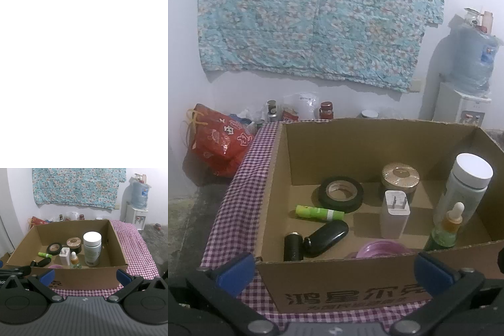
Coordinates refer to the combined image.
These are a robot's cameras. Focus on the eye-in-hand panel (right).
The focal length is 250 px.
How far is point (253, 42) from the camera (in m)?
1.11
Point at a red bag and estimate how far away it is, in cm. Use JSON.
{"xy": [218, 142], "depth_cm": 93.1}
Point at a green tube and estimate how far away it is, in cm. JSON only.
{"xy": [318, 213], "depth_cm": 34.6}
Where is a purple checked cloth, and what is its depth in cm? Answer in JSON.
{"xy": [232, 198], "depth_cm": 37.0}
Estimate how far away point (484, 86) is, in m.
1.16
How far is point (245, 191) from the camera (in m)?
0.38
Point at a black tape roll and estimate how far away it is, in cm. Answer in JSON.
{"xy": [339, 194], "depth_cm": 38.1}
